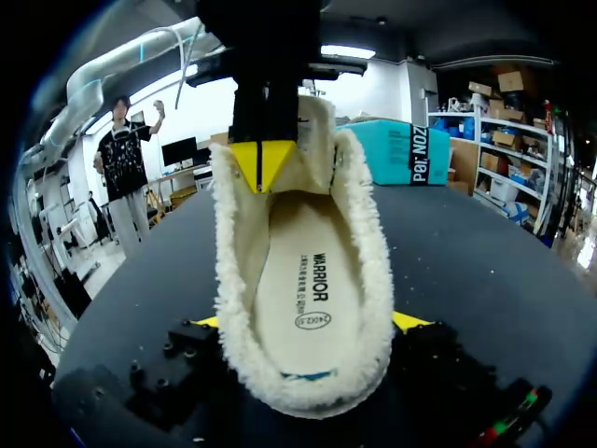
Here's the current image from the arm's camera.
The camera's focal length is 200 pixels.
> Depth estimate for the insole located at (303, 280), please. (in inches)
Roughly 4.4 inches.
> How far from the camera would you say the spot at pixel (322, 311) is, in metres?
Roughly 0.092 metres.
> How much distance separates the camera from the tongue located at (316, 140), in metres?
Roughly 0.125 metres.
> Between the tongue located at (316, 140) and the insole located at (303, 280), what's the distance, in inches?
Roughly 3.7 inches.
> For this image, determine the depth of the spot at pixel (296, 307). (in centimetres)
Roughly 9.6 centimetres.
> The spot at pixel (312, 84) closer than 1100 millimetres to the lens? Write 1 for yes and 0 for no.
0
